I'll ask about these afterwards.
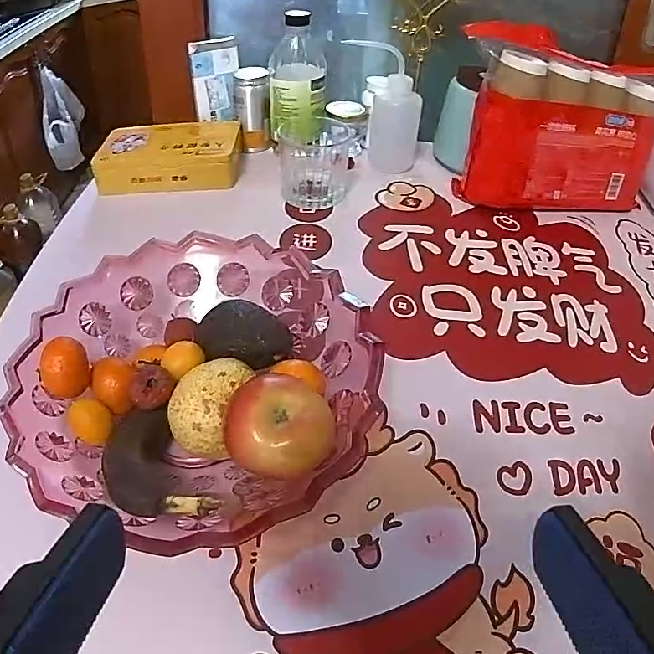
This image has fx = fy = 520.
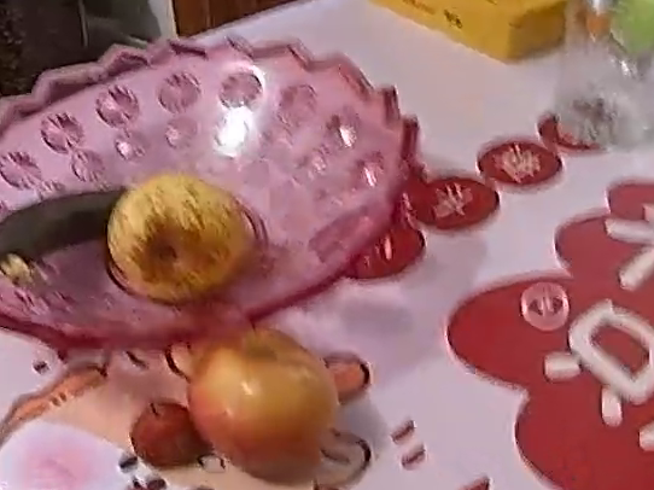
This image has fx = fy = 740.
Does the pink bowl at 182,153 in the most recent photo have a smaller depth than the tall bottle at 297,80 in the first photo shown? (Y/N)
Y
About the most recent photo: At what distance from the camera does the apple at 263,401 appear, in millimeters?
301 mm
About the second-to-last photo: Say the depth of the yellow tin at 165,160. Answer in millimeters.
563 mm
